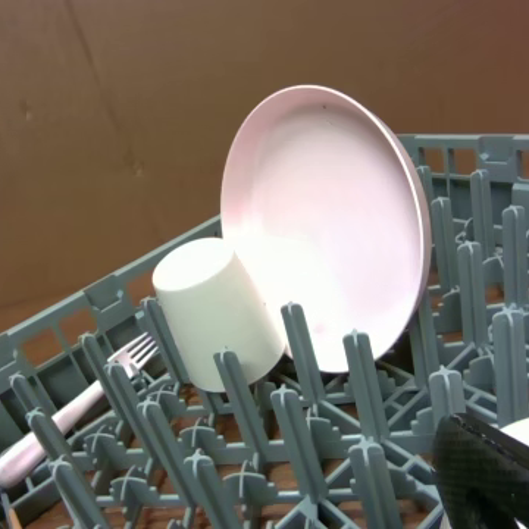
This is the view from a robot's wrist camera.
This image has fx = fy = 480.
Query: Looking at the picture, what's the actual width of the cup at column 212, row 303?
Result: 62 millimetres.
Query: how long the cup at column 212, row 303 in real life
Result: 101 millimetres.
